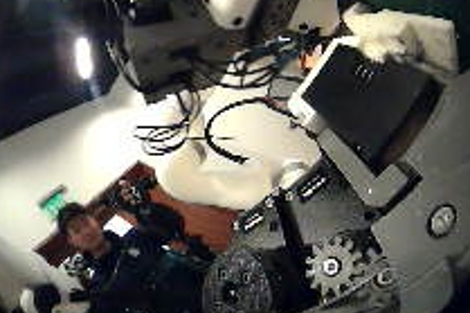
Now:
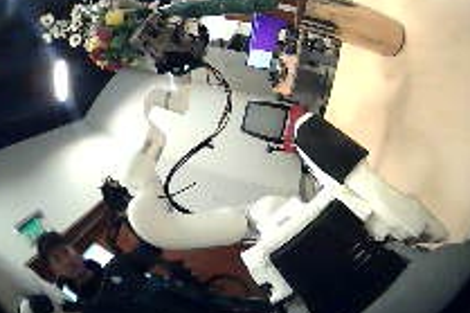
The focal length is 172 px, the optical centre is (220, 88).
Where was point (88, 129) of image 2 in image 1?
[112, 104]
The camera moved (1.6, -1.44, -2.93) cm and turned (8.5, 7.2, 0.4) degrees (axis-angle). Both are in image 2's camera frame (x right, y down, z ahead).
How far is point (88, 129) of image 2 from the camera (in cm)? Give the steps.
Same point in image 1: (112, 104)
Lens distortion: too large to triangulate
Estimated depth ≈ 212.0 cm
